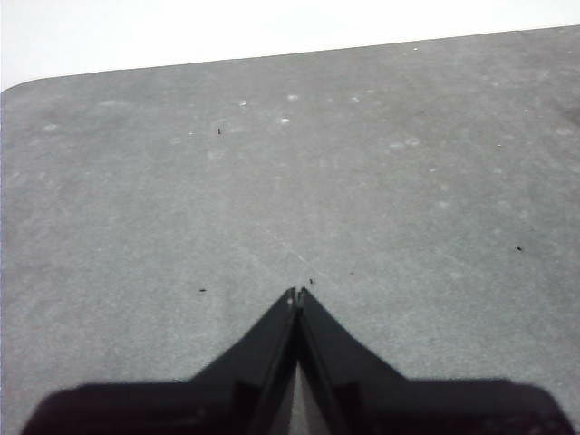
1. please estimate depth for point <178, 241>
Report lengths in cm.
31.6 cm
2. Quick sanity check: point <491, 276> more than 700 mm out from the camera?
no
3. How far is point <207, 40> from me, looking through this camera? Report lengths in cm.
67.2 cm
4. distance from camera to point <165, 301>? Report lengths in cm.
26.8 cm
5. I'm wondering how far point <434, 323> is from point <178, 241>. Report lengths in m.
0.191 m
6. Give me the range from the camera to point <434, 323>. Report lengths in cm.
24.0 cm
